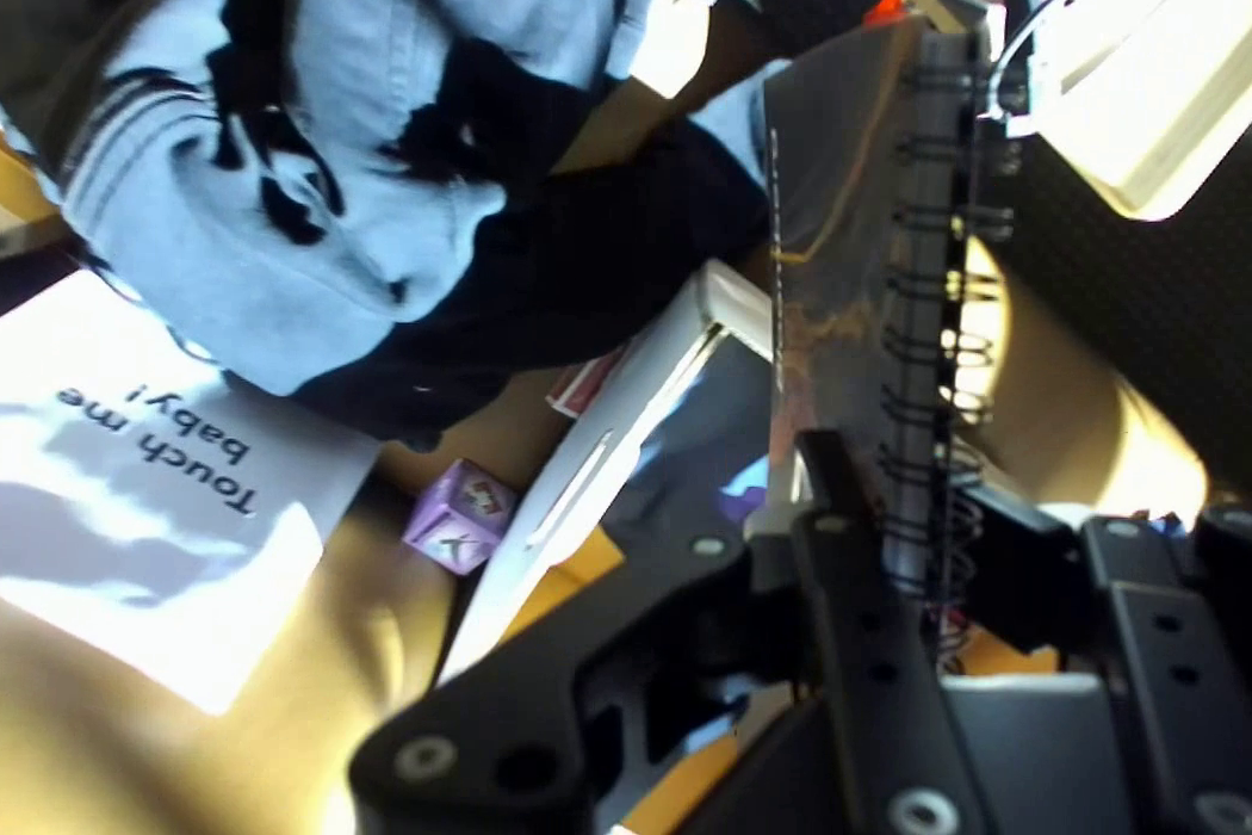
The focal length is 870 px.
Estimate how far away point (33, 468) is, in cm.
48.4
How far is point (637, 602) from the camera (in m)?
0.11
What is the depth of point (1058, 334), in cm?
83.4
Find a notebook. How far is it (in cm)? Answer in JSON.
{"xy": [149, 487], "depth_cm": 52.4}
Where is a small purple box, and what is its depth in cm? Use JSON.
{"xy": [462, 514], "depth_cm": 73.2}
